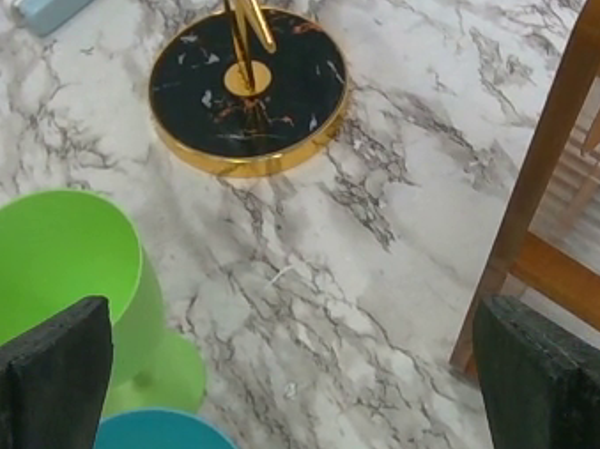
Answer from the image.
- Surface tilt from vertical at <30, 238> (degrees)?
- roughly 16 deg
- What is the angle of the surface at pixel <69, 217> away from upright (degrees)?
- roughly 18 deg
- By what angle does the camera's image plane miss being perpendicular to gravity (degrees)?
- roughly 30 deg
